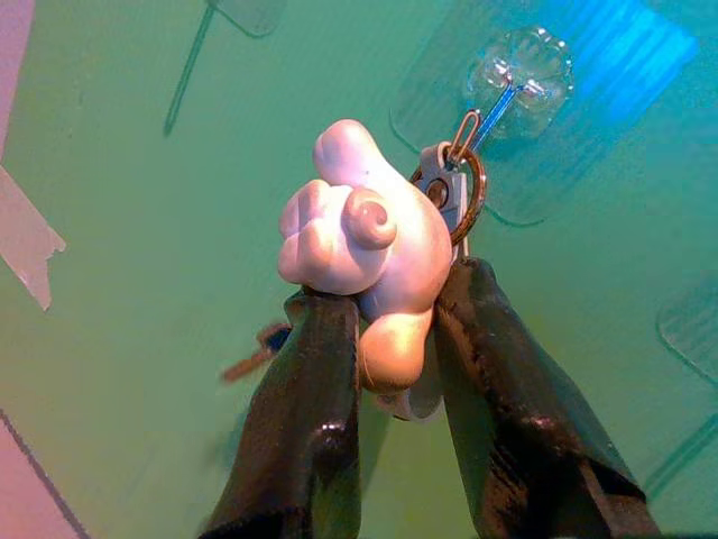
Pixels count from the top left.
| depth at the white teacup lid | Not found |
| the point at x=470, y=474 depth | 7.7 centimeters |
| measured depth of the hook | 10.1 centimeters |
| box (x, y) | Not in this picture |
